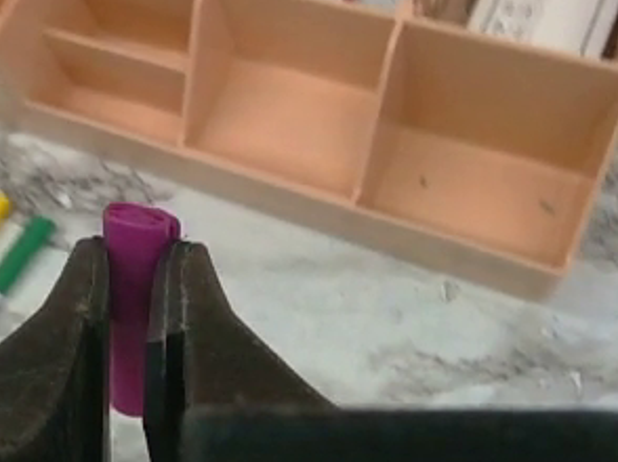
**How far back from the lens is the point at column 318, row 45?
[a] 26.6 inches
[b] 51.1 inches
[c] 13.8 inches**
c

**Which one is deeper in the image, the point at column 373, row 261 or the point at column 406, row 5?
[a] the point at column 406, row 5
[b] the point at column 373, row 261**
b

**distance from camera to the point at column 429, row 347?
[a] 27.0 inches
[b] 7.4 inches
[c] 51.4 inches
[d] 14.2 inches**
d

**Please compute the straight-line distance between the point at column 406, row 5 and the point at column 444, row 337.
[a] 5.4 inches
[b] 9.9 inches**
a

